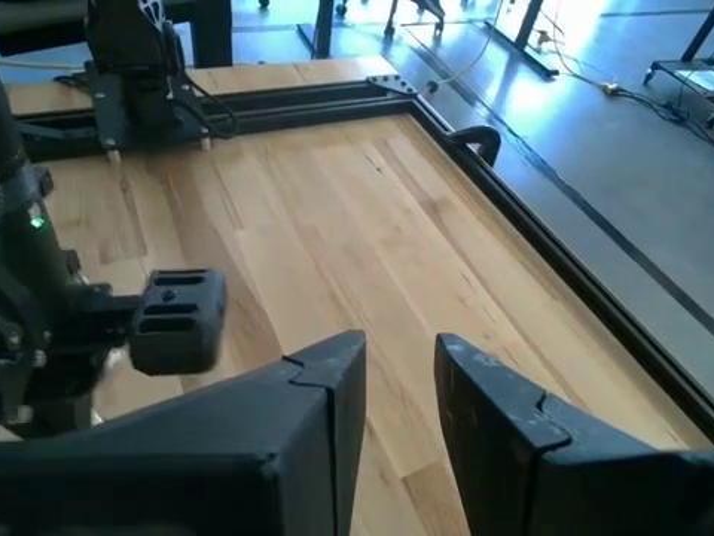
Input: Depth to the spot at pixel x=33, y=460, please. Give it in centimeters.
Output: 3.6
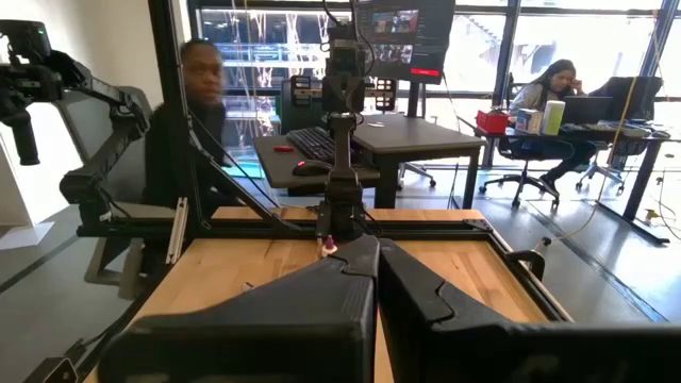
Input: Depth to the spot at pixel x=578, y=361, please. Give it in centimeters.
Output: 3.7
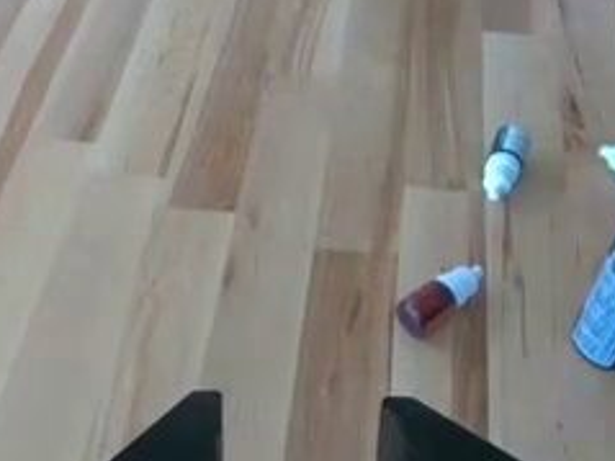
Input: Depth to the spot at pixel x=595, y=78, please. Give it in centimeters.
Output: 52.2
